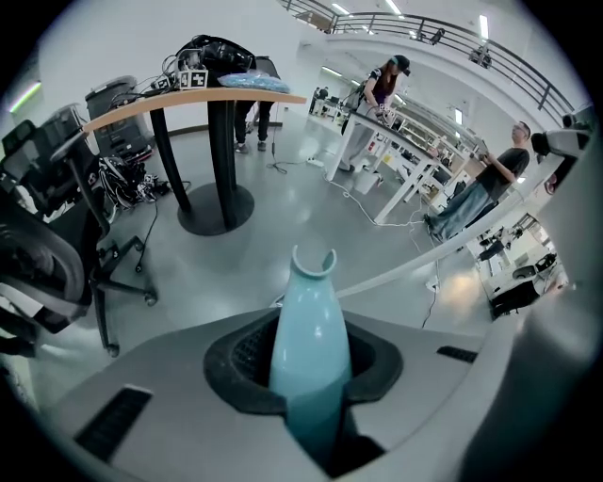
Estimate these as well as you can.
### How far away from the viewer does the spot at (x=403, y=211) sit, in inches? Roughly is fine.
65 in

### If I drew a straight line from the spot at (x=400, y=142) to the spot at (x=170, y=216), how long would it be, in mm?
1790 mm

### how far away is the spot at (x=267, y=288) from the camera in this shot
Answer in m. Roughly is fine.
0.73 m

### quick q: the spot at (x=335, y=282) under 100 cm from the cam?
yep

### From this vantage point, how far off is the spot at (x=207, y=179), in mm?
1122 mm

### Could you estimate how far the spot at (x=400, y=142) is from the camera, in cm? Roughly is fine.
82 cm

